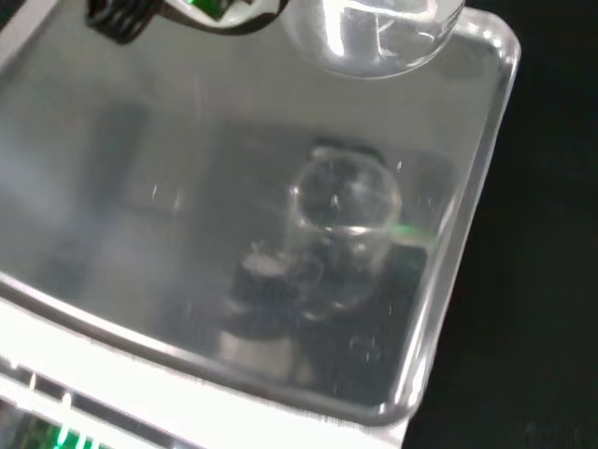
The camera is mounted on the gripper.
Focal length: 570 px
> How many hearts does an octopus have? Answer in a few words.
Three hearts
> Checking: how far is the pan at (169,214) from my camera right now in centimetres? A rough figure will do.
Depth: 27 cm.
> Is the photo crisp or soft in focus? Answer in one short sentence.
The photo is rather soft and blurry.
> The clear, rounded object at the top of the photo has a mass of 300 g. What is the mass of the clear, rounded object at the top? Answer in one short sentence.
Its mass is 300 g.
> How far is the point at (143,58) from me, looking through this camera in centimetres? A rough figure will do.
Around 31 cm.
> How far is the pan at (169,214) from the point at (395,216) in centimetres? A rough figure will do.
About 11 cm apart.
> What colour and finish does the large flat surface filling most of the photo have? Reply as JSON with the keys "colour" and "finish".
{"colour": "grey", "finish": "shiny"}
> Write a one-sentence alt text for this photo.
A blurry close-up of a shiny grey tray-like surface with rounded corners and a clear, rounded object at the top edge.
